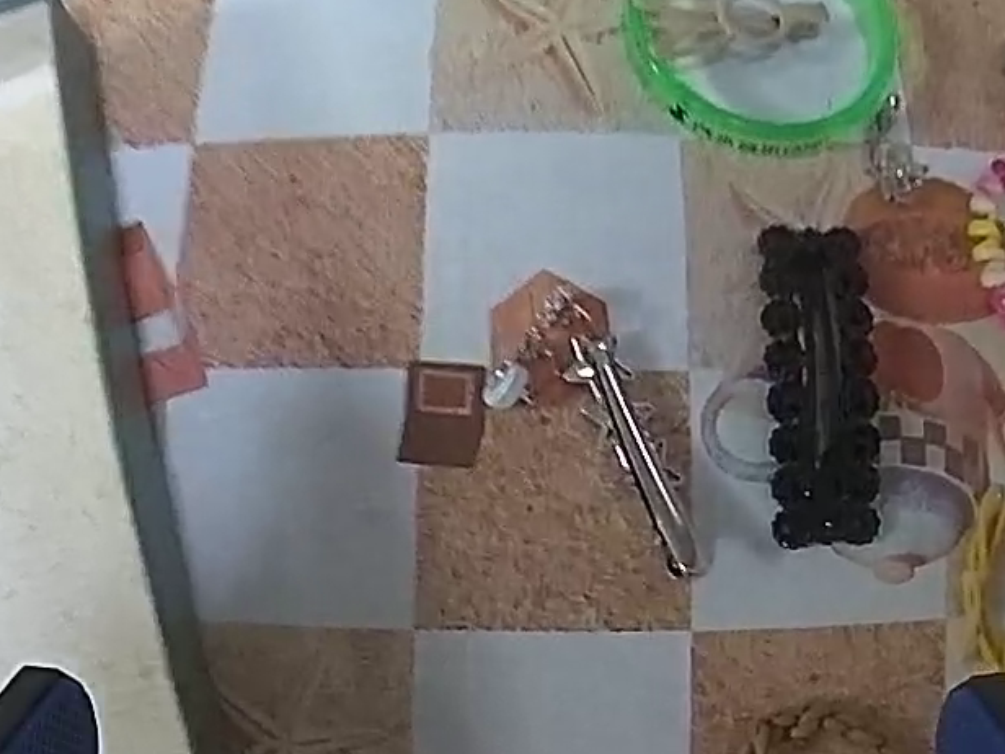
Input: Seen from the reverse side of a transparent slide of this photo, which side of the silver clip at [632, 423] is the black beaded clip at [816, 387] on: left or right?
Output: left
Input: Is the black beaded clip at [816, 387]'s pixel column index in the image lower than the silver clip at [632, 423]'s?
Output: no
